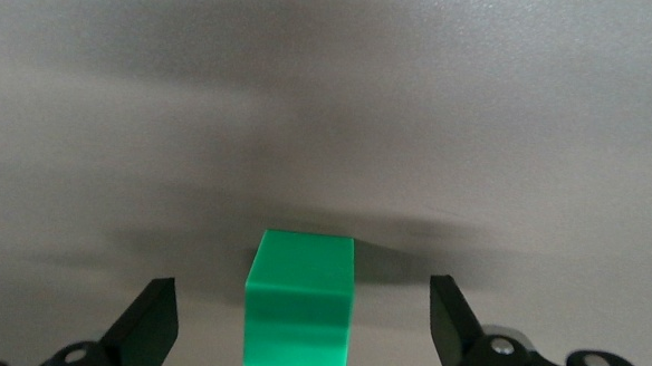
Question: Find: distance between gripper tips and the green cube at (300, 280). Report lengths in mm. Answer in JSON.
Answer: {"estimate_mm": 23}

